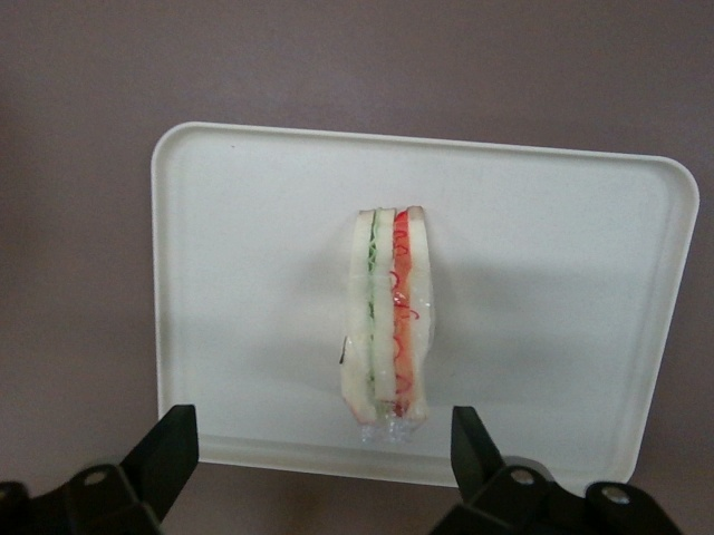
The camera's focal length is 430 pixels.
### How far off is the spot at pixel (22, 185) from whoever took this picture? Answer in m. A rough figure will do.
The depth is 0.32 m.

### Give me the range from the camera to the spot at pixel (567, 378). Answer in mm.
Somewhere near 332 mm.

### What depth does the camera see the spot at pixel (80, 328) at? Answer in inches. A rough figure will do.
Its depth is about 14 in.

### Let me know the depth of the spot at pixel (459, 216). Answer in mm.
That's 311 mm.

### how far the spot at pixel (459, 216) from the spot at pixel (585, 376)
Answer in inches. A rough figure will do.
Approximately 6 in.

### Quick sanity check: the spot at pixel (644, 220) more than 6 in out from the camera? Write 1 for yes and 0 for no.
1

